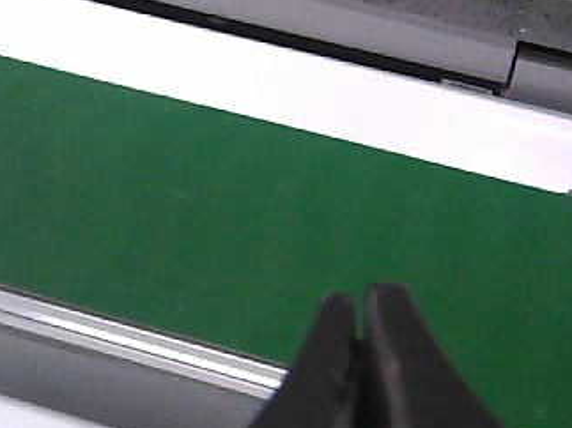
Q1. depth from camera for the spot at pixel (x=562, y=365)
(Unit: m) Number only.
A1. 0.352

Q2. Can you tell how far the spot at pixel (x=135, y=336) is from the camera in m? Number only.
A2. 0.361

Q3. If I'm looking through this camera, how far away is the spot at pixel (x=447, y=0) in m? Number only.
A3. 0.568

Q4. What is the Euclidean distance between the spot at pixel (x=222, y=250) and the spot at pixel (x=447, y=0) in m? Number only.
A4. 0.274

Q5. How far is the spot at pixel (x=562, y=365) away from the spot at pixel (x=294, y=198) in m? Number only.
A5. 0.143

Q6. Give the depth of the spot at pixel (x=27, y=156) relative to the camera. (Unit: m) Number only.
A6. 0.429

